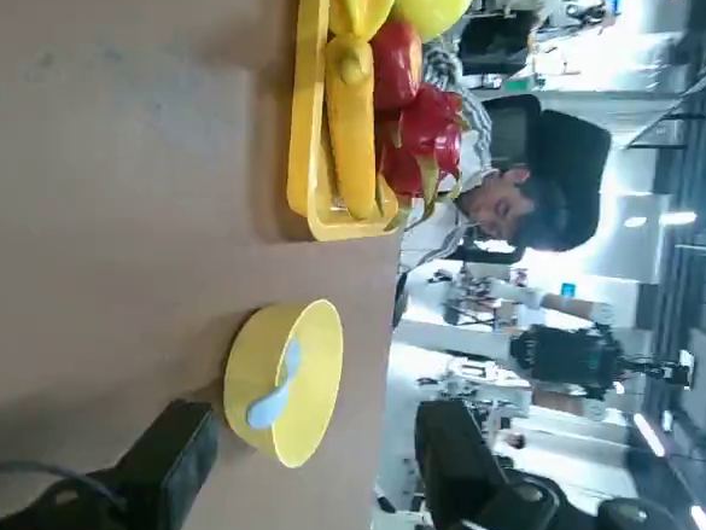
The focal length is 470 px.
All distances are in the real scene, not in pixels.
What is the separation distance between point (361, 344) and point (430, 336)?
6.141 ft

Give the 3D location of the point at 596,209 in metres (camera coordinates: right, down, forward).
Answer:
(0.639, -0.146, 1.219)

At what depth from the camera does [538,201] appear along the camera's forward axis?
116.3cm

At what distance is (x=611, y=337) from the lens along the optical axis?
1993 millimetres

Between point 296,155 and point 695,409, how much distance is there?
21.899 feet

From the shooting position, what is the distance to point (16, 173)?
17.2cm

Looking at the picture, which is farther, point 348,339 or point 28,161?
point 348,339

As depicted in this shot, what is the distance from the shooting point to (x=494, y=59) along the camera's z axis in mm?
4712

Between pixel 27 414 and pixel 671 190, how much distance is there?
6680 mm

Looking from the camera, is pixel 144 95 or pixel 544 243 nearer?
pixel 144 95

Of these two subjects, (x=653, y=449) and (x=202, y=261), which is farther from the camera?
(x=653, y=449)

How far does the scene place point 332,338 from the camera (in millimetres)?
384

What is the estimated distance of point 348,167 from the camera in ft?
1.379

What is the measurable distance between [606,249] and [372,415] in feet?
19.736

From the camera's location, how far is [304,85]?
34.2 cm

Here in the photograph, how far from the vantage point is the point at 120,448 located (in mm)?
235

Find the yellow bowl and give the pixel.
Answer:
(285, 382)

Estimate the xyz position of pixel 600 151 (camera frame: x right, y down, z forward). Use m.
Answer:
(0.641, -0.294, 1.203)
